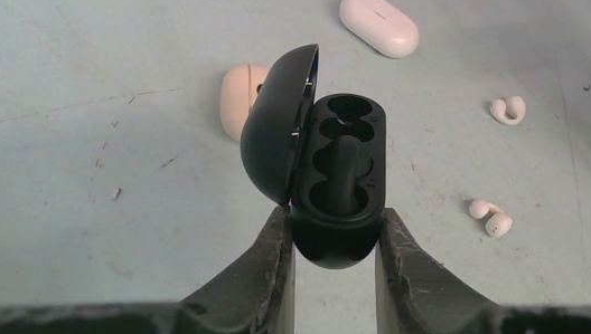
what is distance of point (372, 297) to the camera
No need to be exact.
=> 25 centimetres
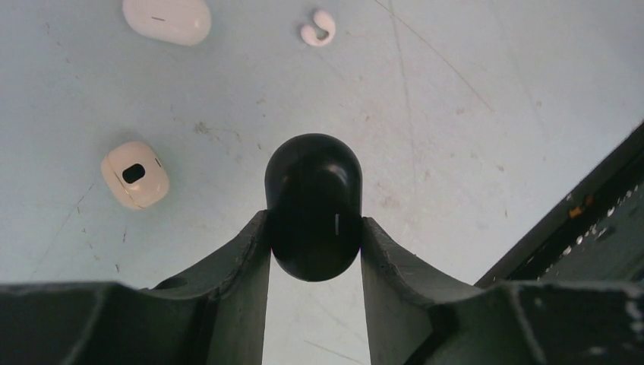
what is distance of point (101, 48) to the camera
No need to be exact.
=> 27 centimetres
